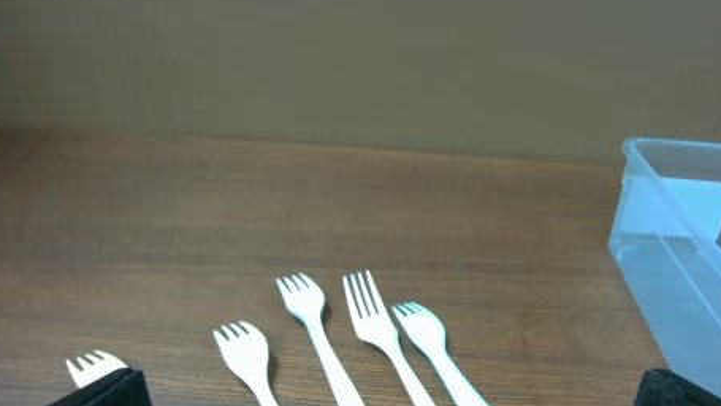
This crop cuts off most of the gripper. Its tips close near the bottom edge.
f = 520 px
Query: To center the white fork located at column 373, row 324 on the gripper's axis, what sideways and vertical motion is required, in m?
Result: The in-plane displacement from the gripper axis to the white fork located at column 373, row 324 amounts to 0.016 m to the left and 0.152 m down.
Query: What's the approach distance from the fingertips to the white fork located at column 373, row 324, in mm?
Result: Along where the gripper points, the separation between its tips and the white fork located at column 373, row 324 is 213 mm.
